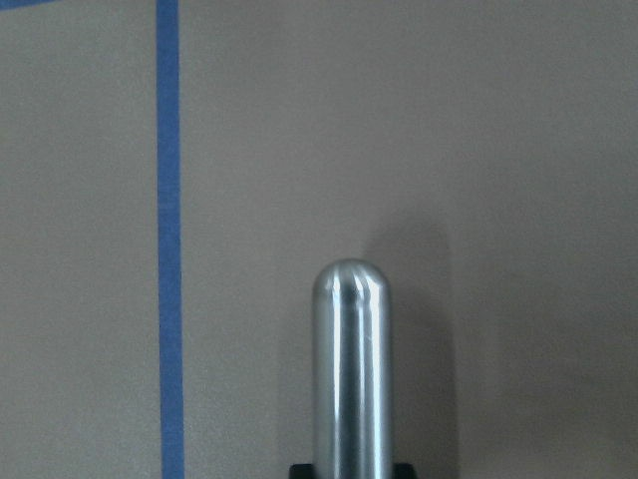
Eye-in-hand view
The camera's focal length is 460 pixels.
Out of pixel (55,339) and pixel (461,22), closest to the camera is pixel (461,22).
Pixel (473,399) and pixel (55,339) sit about 17 cm from each other.
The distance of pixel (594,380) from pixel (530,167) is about 7 cm.
